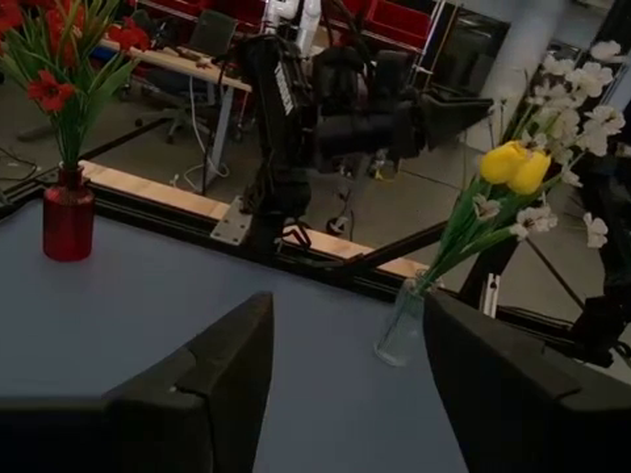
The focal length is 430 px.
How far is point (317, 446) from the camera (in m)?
0.433
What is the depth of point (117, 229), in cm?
67.0
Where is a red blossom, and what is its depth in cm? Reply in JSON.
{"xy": [50, 92], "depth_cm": 37.2}
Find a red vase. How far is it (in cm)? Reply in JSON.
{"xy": [67, 197], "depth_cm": 53.5}
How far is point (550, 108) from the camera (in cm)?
39.5
